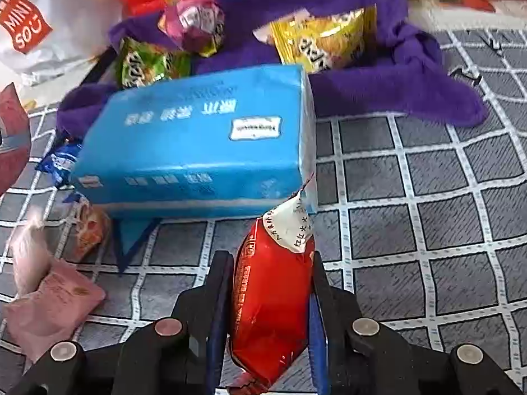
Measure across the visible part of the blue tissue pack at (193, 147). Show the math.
Physical size ≈ 9.3 cm
Opposite edges: (191, 77), (195, 216)
Size in the image = √((195 − 191)² + (216 − 77)²) = 139 px
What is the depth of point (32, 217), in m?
0.266
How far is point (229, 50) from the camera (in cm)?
34.2
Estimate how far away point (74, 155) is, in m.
0.283
